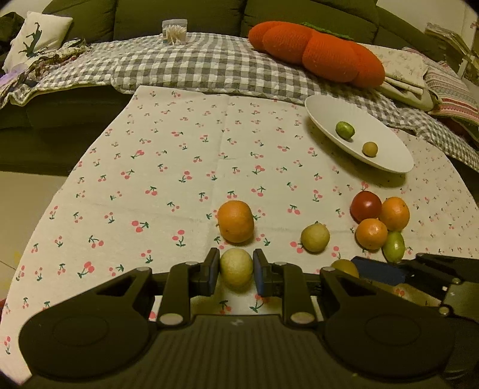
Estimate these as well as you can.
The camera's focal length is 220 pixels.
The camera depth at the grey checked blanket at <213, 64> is 38.5 centimetres.
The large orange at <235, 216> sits 18.0 centimetres from the camera.
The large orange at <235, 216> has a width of 2.9 centimetres.
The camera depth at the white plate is 35.4 centimetres.
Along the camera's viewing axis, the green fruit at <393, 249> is 18.9 centimetres out.
